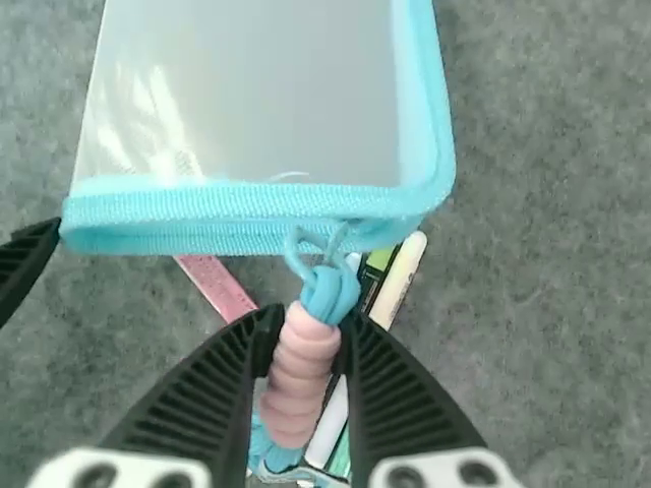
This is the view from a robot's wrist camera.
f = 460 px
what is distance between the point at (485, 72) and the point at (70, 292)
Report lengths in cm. Approximately 24.0 centimeters.
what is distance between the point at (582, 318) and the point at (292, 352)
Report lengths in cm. Approximately 19.1 centimeters.
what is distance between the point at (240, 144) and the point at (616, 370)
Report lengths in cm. Approximately 22.5 centimeters.
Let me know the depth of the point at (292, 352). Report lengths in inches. 4.6 inches.
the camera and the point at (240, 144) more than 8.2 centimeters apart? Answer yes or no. Yes
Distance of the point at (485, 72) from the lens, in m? The depth is 0.240 meters.
